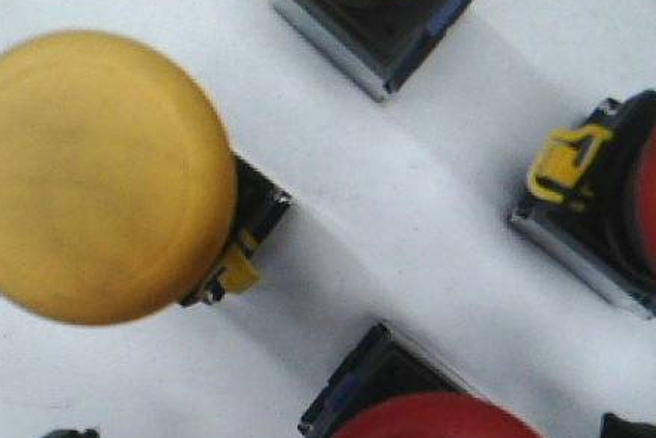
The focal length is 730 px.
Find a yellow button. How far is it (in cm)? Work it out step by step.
Pixel: (89, 183)
Endpoints: (20, 44), (153, 310)
Apparent span = √((153 − 20)² + (310 − 44)²) = 297 px
Real span ≈ 3.7 cm
Distance from the camera = focal length × real span / apparent span = 730 × 3.7 / 297 = 9.1 cm
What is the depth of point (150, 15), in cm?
16.5
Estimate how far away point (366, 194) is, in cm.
16.7
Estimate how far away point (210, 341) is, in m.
0.170
